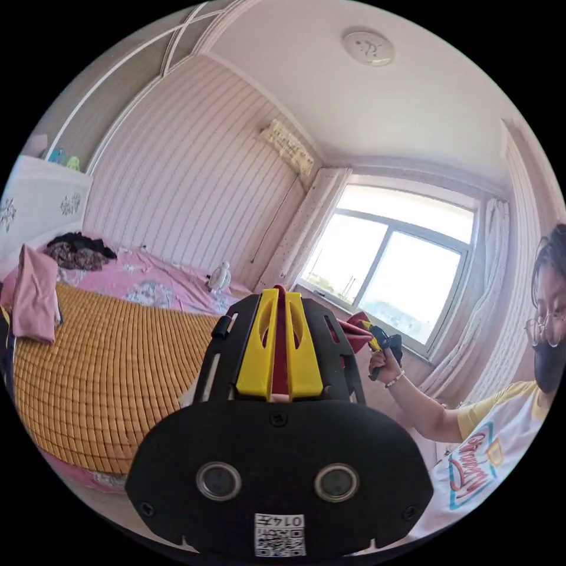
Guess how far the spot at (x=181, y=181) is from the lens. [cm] 188.1 cm.
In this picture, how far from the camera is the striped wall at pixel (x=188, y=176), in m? 1.913 m.
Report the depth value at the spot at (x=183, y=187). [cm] 195.2 cm.
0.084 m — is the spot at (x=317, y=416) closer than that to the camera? Yes.
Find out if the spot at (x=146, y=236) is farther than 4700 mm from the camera No.
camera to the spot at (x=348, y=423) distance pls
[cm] 4.3 cm.
